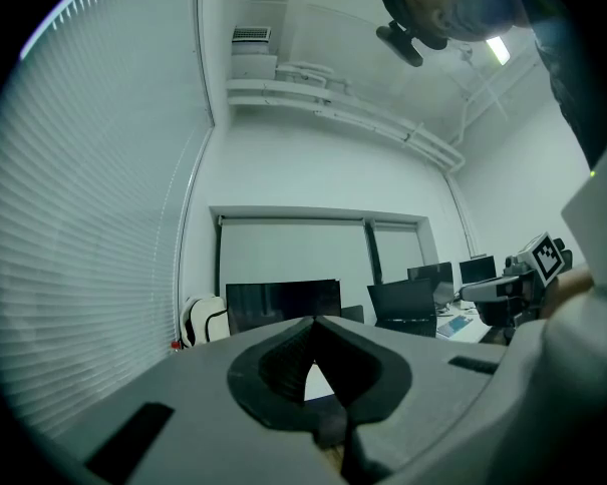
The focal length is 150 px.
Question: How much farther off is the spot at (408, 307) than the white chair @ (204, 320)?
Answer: approximately 5.4 inches

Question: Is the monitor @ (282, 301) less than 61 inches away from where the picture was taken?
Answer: yes

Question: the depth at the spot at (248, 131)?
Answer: approximately 52.8 inches

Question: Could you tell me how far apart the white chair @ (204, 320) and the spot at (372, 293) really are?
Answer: approximately 35.3 inches

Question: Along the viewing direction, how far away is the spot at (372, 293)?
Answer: approximately 33.1 inches

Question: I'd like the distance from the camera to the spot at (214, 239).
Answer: approximately 45.7 inches

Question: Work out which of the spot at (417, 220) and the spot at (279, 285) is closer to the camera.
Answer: the spot at (279, 285)

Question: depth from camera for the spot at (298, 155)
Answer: approximately 52.8 inches

